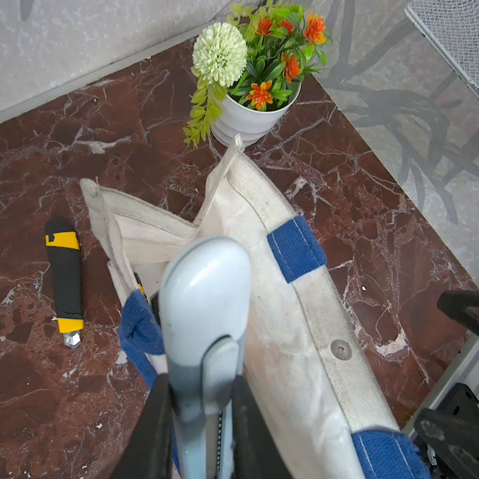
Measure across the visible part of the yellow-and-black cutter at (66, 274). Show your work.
Physical size ≈ 16.1 cm
Edge pixels: (58, 217), (77, 344)
Size in pixels = sqrt((77 - 58)^2 + (344 - 217)^2) = 128 px
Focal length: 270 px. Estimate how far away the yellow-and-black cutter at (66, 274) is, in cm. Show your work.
Depth = focal length * physical size / size in pixels = 270 * 16.1 / 128 = 34.0 cm
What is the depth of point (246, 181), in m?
0.202
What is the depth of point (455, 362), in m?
0.450
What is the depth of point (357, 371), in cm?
18.1
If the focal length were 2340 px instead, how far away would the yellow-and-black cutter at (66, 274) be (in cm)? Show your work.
Depth = focal length * physical size / size in pixels = 2340 * 16.1 / 128 = 294.3 cm
